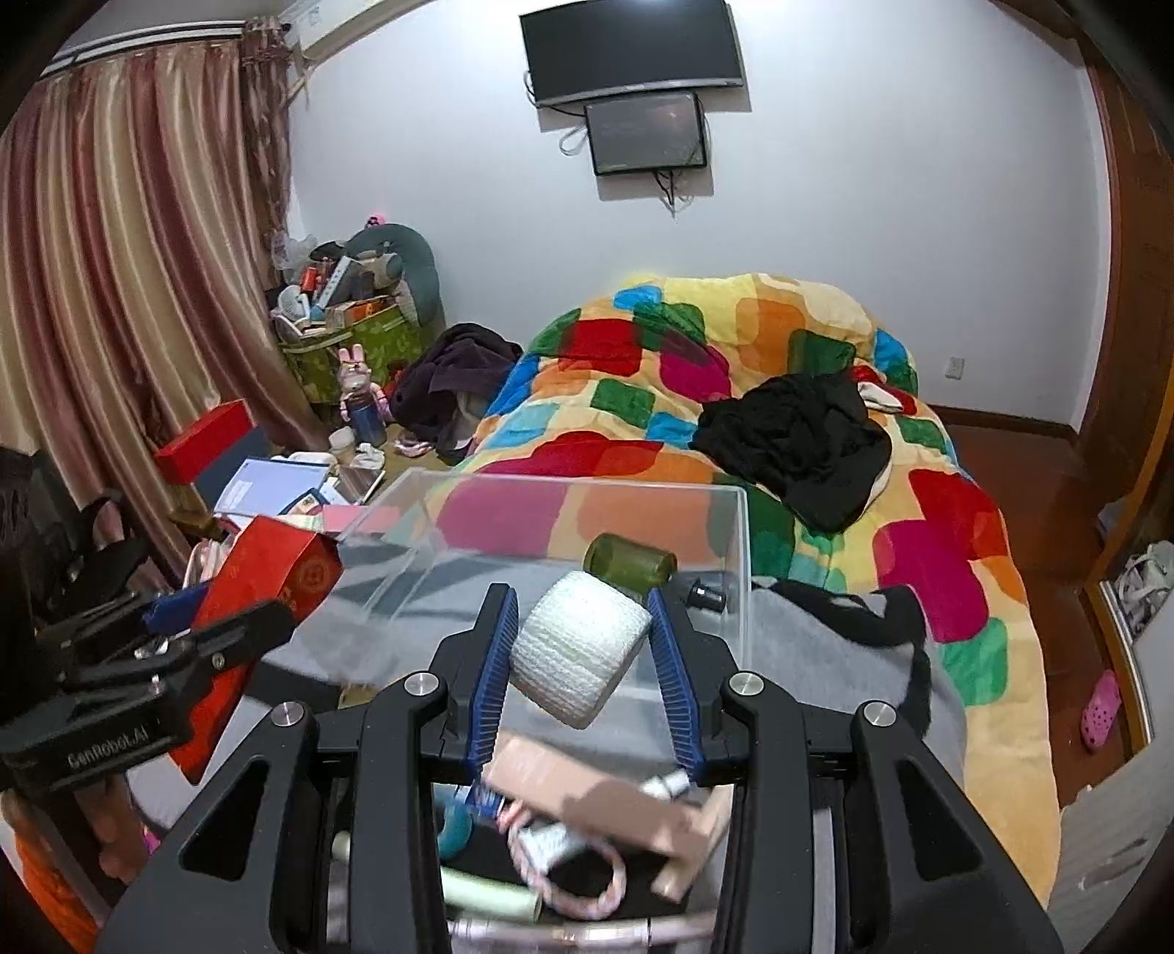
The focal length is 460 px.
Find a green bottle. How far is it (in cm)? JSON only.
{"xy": [626, 562], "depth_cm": 28.7}
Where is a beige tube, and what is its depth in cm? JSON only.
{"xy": [588, 791], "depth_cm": 17.3}
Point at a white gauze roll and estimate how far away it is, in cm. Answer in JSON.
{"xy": [580, 647], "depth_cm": 10.2}
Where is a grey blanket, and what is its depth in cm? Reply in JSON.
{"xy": [822, 647], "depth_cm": 23.9}
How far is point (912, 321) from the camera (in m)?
1.325
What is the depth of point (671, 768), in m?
0.197
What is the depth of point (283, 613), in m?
0.139
